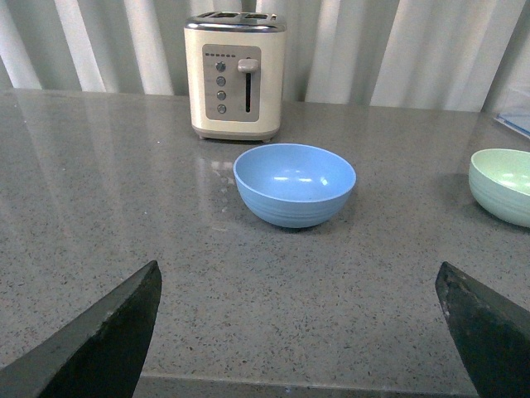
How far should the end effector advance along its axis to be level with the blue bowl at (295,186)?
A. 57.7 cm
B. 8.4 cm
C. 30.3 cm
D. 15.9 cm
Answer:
C
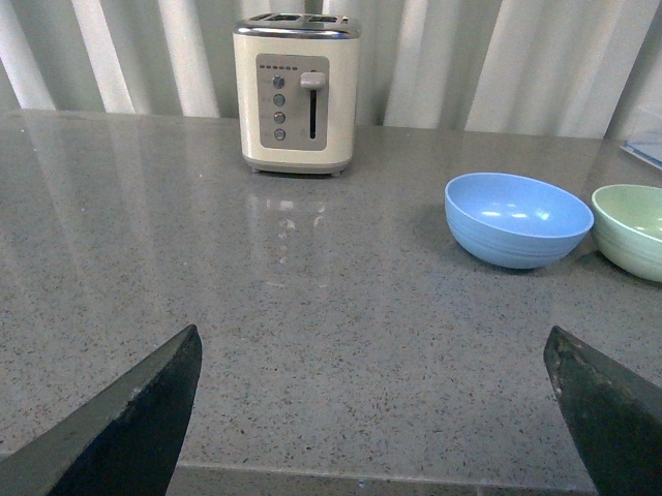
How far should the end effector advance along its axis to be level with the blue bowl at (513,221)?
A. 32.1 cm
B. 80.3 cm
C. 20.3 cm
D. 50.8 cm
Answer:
A
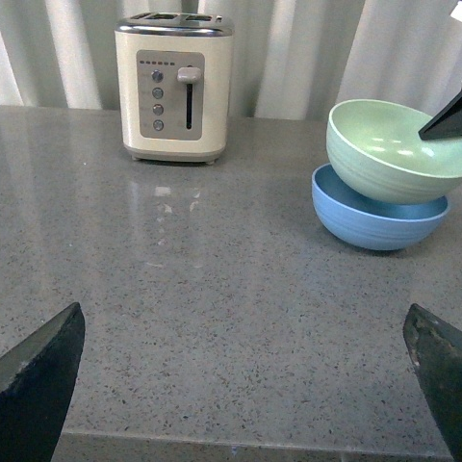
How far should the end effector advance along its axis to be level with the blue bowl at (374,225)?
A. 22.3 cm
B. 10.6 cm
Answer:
A
